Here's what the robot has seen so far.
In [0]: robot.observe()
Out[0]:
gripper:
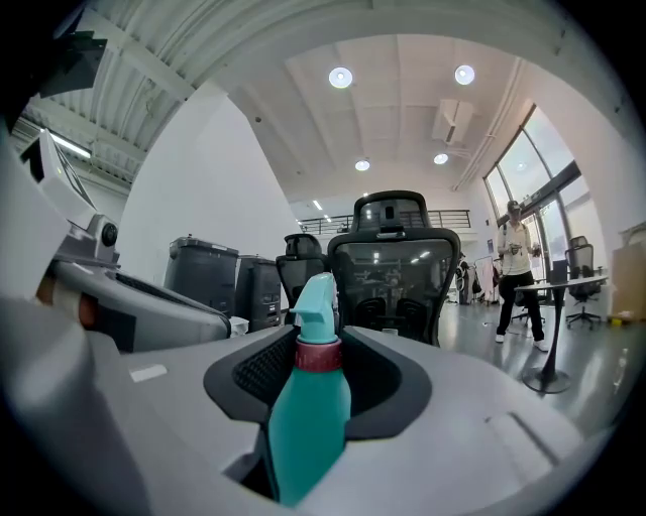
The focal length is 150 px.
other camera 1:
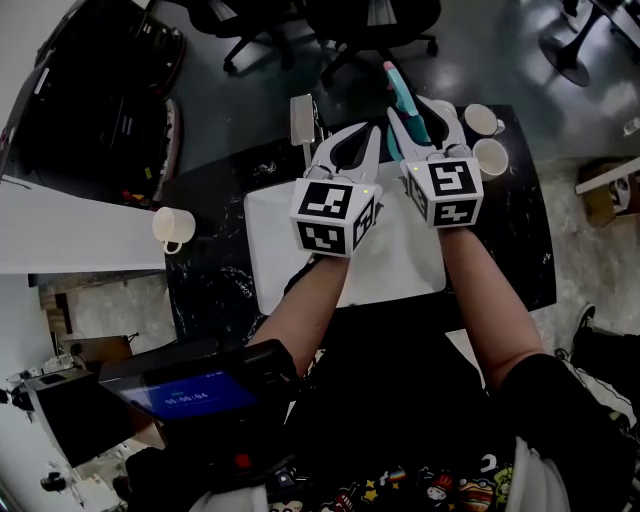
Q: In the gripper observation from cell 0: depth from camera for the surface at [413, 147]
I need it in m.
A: 3.98 metres
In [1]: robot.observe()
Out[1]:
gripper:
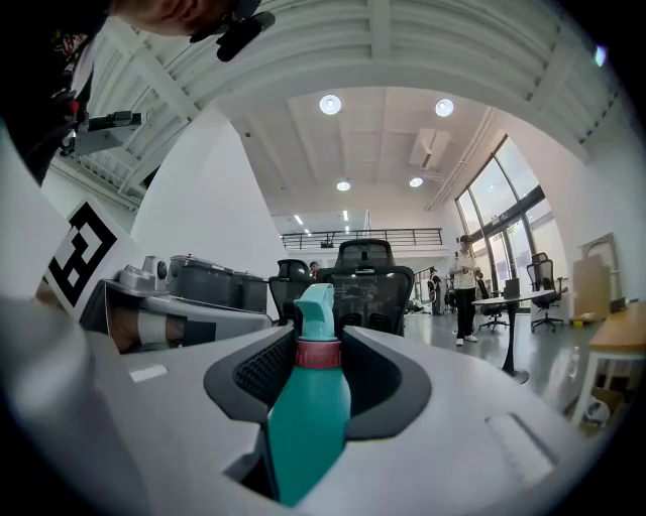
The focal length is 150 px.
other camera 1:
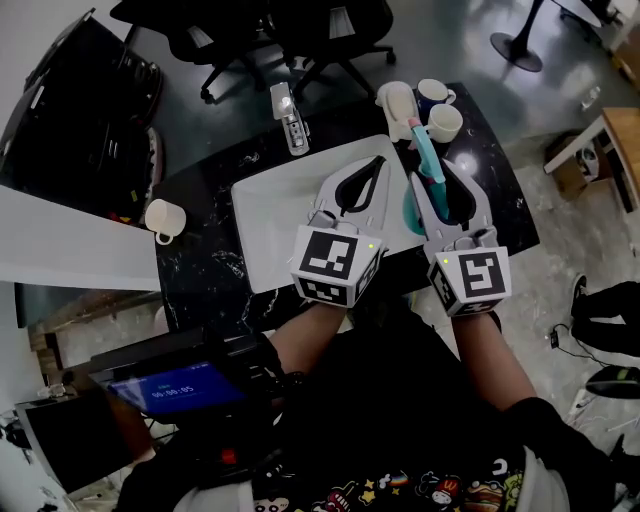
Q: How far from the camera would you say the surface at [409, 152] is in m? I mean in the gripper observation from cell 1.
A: 4.02 metres
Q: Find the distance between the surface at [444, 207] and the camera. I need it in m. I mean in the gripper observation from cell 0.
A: 4.60 metres
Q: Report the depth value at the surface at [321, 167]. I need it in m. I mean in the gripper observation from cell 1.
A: 5.19 metres
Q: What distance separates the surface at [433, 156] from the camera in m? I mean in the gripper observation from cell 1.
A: 3.64 metres
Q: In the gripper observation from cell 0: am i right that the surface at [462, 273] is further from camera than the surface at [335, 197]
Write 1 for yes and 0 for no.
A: 0
